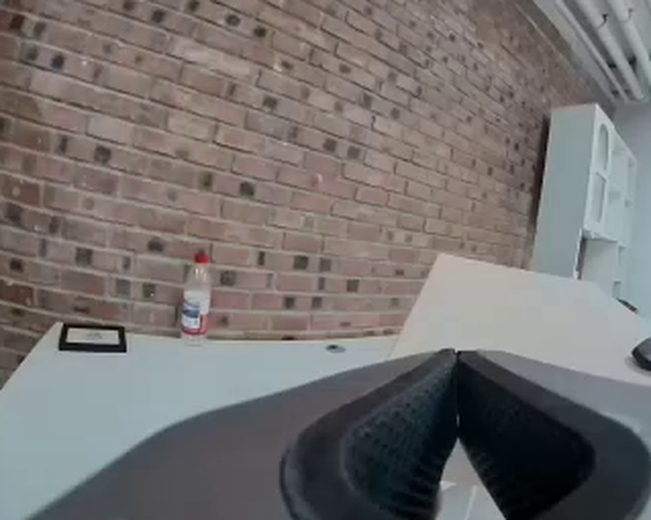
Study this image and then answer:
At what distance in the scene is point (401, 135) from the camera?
3.186 feet

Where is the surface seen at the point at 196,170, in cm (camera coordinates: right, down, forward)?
(-33.1, -21.2, 78.9)

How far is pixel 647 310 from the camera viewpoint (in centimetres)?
141.7

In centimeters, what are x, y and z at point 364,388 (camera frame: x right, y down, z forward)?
(0.9, 3.7, 8.8)

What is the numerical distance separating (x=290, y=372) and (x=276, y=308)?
0.217 metres

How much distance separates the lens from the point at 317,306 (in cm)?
99.0

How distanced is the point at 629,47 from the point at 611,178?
3.786 ft

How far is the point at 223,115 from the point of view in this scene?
77.7cm

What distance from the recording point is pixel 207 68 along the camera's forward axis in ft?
2.399

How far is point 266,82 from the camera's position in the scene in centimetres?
78.9

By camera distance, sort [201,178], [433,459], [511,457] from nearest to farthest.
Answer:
[511,457] < [433,459] < [201,178]

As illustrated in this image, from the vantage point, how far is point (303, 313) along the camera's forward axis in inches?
38.50

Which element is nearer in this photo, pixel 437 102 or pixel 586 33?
pixel 437 102

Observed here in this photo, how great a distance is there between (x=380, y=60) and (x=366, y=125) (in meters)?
0.234

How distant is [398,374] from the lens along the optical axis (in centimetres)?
9.5

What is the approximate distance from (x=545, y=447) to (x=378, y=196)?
975 millimetres

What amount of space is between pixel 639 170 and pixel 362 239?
2.314 meters

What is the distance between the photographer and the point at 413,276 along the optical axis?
1.113 meters

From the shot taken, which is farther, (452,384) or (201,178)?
(201,178)

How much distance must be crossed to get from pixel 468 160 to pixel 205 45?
99.5 centimetres

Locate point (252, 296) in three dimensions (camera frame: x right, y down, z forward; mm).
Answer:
(-204, 102, 912)

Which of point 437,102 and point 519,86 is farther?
point 519,86

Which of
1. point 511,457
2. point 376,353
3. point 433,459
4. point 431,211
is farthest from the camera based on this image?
point 431,211
